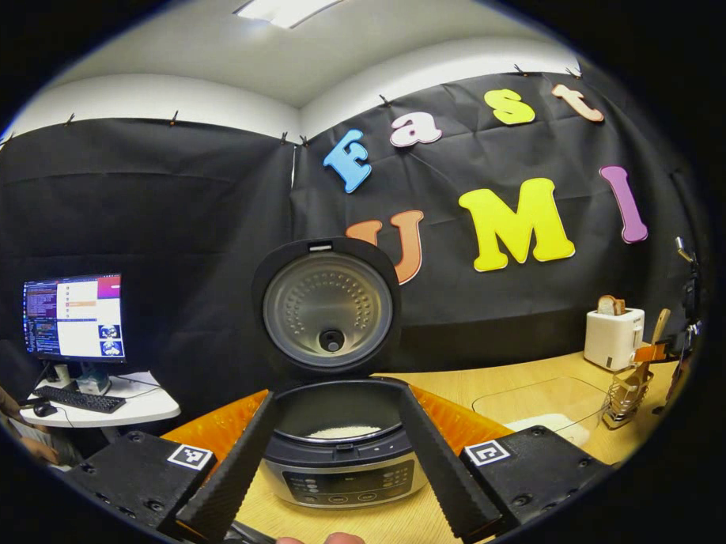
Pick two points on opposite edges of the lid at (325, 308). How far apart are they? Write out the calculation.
Actual size ~ 20.0 cm
Edges: (257, 315), (399, 302)
Size in pixels = sqrt((399 - 257)**2 + (315 - 302)**2) = 143 px
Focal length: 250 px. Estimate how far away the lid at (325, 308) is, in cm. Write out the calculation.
Depth = focal length * actual size / size in pixels = 250 * 20.0 / 143 = 35.0 cm
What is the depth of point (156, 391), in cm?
53.5
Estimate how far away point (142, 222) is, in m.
0.689
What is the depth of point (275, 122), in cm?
137.1
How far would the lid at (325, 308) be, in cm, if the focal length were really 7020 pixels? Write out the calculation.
Depth = focal length * actual size / size in pixels = 7020 * 20.0 / 143 = 981.8 cm
